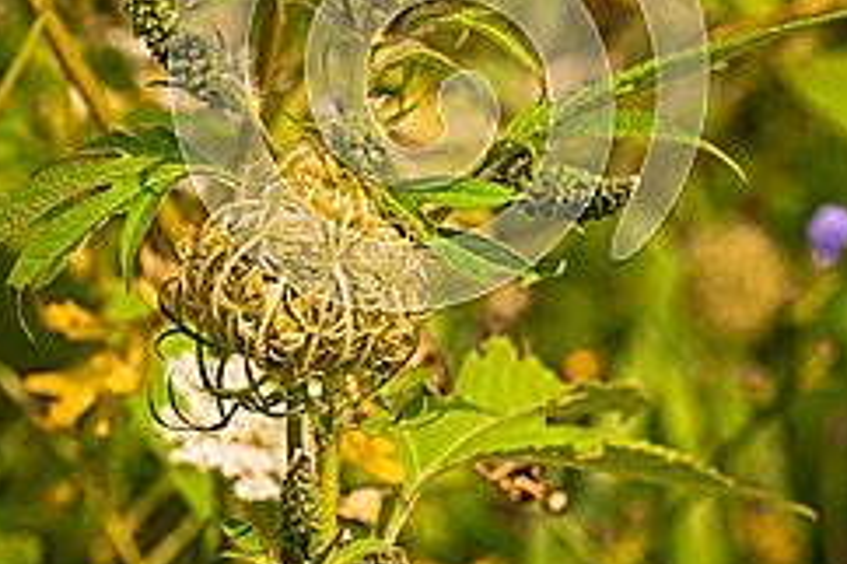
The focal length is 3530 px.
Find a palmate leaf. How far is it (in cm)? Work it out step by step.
Pixel: (537, 429)
Edge pixels: (393, 425), (782, 502)
Size in the image = sqrt((782 - 393)^2 + (502 - 425)^2) = 397 px
Physical size ≈ 11.1 cm
Distance = focal length * physical size / size in the image = 3530 * 11.1 / 397 = 98.7 cm
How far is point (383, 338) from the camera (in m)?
0.874
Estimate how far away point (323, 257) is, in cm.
86.3
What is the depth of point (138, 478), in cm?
123.7
